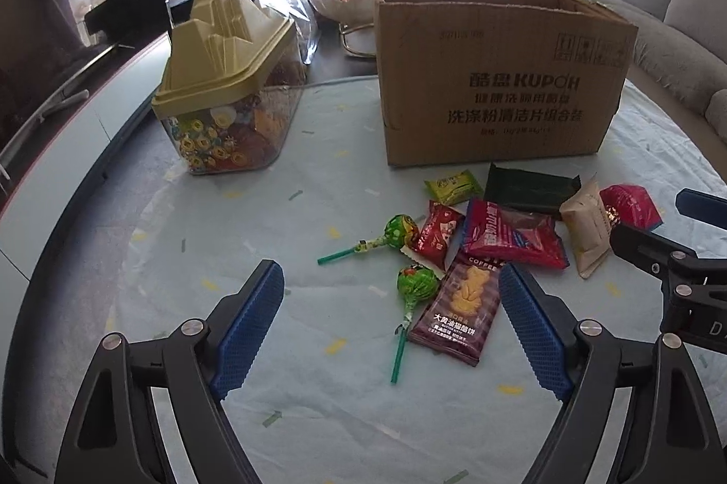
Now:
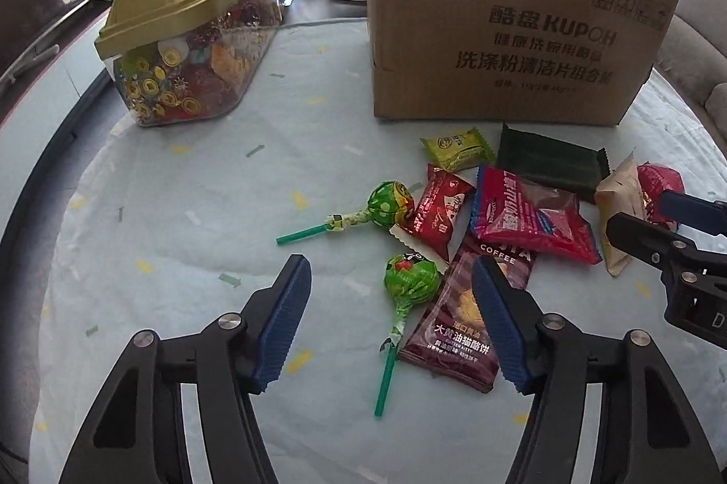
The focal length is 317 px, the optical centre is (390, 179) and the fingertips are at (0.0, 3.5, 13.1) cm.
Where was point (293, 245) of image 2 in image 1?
[330, 264]
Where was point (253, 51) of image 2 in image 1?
[286, 111]
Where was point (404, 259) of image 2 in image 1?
[410, 267]
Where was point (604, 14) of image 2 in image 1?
[566, 64]
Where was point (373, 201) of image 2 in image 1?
[388, 229]
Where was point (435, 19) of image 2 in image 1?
[428, 88]
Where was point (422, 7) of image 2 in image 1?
[417, 81]
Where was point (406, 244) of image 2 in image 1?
[413, 259]
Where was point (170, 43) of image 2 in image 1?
[221, 109]
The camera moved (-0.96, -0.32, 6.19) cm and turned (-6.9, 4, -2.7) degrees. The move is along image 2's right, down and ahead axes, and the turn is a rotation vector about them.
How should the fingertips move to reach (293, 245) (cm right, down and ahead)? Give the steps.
Match in image 1: (330, 264)
Lens distortion: small
With the camera's turn undone = (330, 264) rotated by (6.9, -4, 2.7) degrees = (305, 222)
Parallax in y = 222 - 245 = -23 px
Pixels from centre = 222 - 179 = 43 px
Depth = (focal length * move down - pixels from centre * move ahead) / parallax = (317 * (-0.32) - 43 * 6.19) / (-23) = (-101.44 - 266.17) / (-23) = -367.61 / (-23) = 16.0 cm
Right of the camera ≈ -5.1 cm
Down from the camera ≈ 3.5 cm
From the fingertips = (right, down, depth) - fingertips = (-5.1, 3.5, 16.0) - (0.0, 3.5, 13.1) = (-5.1, 0.0, 2.9) cm
Between the fingers? no
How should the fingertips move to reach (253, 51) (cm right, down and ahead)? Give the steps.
Match in image 1: (286, 111)
Lens distortion: too large to triangulate
Estimated depth ≈ 26.2 cm
Right of the camera ≈ -13.0 cm
Down from the camera ≈ -12.1 cm
From the fingertips = (right, down, depth) - fingertips = (-13.0, -12.1, 26.2) - (0.0, 3.5, 13.1) = (-13.0, -15.6, 13.1) cm
Between the fingers? no
